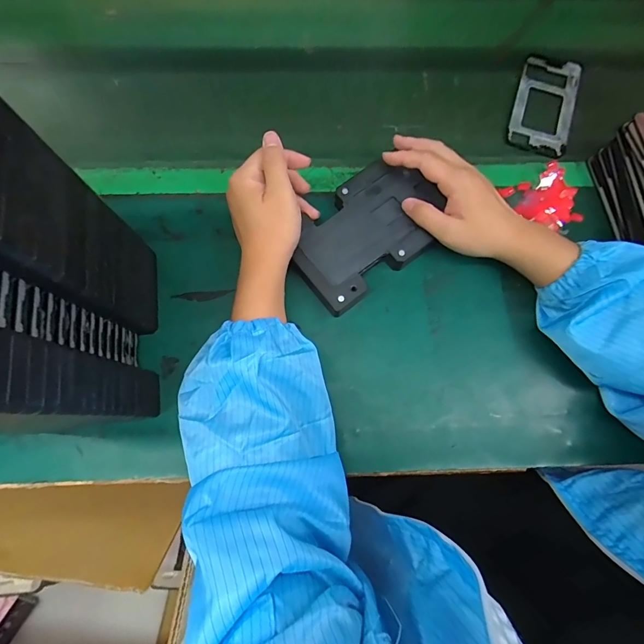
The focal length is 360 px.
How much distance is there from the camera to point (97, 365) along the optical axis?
260 mm

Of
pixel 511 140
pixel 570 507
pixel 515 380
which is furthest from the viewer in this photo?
pixel 511 140

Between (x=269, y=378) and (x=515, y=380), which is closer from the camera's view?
(x=269, y=378)

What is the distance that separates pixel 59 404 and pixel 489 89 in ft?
1.88

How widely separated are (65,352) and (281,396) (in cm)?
15.3

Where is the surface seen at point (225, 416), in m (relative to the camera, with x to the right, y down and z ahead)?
(-0.078, 0.076, 0.288)

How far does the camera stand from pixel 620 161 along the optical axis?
400 mm

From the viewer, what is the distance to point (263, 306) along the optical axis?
0.33 m

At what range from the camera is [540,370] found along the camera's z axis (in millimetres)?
370

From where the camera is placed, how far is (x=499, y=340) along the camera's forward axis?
1.244 ft

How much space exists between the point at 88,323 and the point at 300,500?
21.9 cm

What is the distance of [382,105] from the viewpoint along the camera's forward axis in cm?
46.5

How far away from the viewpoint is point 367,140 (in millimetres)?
447

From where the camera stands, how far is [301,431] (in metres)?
0.31

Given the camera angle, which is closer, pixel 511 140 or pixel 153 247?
pixel 153 247

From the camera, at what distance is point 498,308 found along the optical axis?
38.4cm

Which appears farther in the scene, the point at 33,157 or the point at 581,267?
the point at 581,267

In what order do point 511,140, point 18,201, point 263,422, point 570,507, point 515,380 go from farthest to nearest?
1. point 511,140
2. point 515,380
3. point 570,507
4. point 263,422
5. point 18,201

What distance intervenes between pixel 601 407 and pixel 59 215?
0.49 metres

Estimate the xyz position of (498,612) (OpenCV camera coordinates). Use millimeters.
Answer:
(96, 157, 194)

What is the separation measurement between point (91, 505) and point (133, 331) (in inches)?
8.99

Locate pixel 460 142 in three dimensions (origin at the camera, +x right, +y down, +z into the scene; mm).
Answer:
(179, -232, 463)

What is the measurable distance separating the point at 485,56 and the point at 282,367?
19.86 inches
